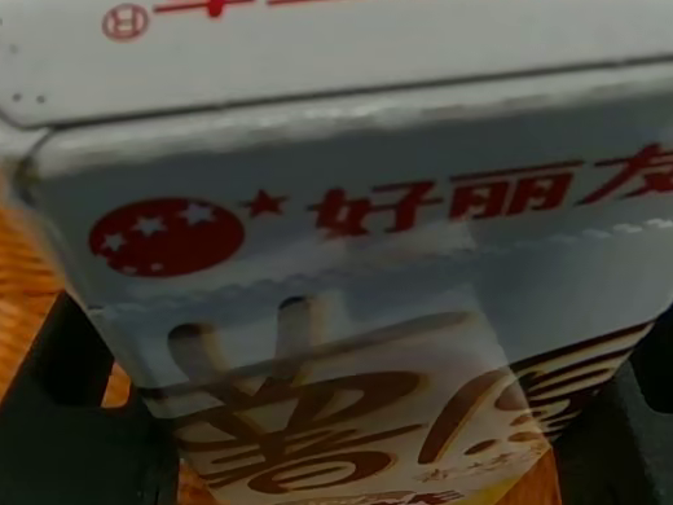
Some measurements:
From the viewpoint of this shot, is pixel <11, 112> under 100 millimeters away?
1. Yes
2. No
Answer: 1
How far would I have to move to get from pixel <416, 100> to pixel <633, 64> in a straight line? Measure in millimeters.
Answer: 13 millimeters.
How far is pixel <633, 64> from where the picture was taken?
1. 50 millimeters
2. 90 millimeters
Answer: 1
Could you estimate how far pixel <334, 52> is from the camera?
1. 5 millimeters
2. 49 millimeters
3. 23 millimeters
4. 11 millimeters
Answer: 2
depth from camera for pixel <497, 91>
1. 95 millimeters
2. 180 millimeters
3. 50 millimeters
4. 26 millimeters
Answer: 3
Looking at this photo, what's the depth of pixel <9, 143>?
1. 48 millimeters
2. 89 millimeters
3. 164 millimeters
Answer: 1
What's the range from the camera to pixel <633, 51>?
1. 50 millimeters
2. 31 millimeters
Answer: 1
